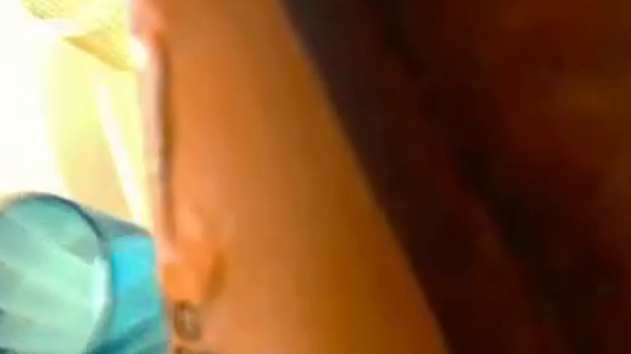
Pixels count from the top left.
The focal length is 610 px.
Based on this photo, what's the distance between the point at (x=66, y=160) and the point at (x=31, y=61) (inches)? ~3.9 inches
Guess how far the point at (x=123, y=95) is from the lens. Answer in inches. The camera is 18.7 inches from the point at (x=123, y=95).
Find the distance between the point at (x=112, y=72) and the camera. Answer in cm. The depth is 48.4 centimetres.
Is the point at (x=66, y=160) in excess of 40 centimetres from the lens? yep
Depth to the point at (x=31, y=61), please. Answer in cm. The camera is 51.5 centimetres from the point at (x=31, y=61).
